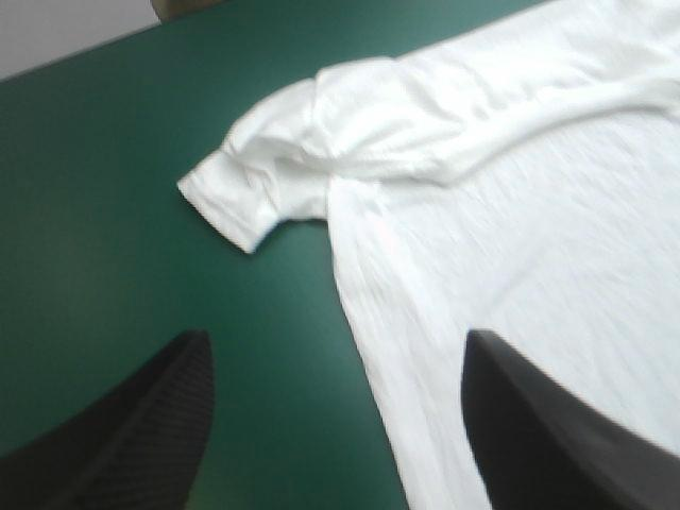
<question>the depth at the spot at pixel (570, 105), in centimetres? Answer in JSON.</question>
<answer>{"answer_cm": 39.8}</answer>
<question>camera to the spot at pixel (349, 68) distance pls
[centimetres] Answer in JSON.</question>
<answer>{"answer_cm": 41.7}</answer>
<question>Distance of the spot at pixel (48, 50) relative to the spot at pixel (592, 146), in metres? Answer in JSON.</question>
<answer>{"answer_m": 0.467}</answer>
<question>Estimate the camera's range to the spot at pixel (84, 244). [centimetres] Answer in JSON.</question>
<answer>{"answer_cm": 40.2}</answer>
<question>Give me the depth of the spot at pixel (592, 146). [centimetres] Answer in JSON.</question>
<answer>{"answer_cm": 39.0}</answer>
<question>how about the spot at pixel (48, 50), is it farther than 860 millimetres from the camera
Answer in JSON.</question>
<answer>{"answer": false}</answer>
